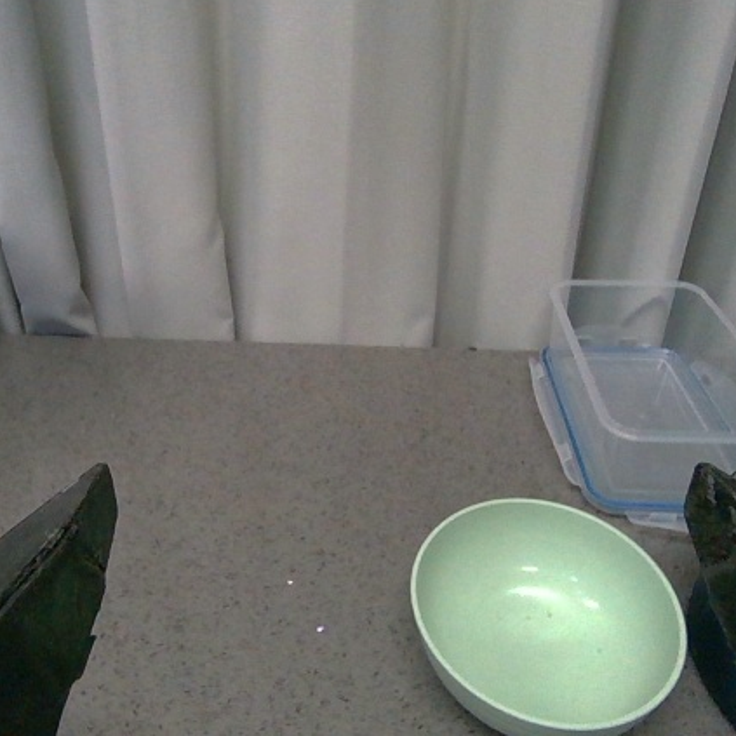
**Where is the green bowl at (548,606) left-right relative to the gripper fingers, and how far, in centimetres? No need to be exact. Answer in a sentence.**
With respect to the gripper tips, the lateral displacement of the green bowl at (548,606) is 12 centimetres right.

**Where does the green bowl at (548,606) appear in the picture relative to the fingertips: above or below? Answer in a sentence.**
In the picture, the green bowl at (548,606) is below the fingertips.

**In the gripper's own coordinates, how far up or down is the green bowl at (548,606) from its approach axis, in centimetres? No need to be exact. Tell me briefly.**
You'd move 28 centimetres down.

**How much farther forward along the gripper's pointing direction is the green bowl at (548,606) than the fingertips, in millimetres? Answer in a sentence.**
The along-axis distance from the fingertips to the green bowl at (548,606) works out to 195 millimetres.

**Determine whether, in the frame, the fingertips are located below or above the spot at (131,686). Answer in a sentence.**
In the frame, the fingertips are above the spot at (131,686).

